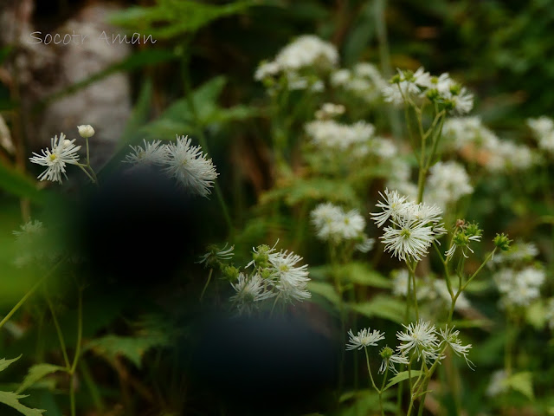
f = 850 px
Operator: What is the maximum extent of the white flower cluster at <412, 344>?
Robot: 3.7 centimetres.
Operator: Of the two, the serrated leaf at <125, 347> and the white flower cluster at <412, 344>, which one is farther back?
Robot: The serrated leaf.
